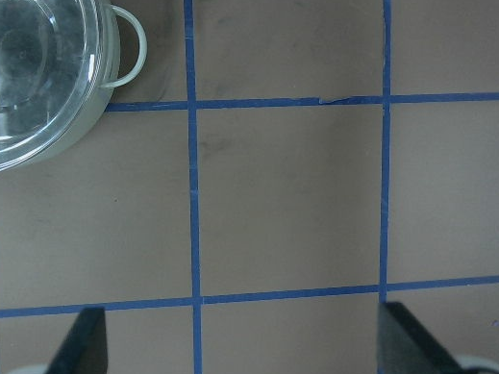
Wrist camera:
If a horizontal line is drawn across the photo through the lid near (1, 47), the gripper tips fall below it.
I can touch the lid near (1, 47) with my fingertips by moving 20.7 cm to the left, 13.0 cm up and 27.7 cm forward.
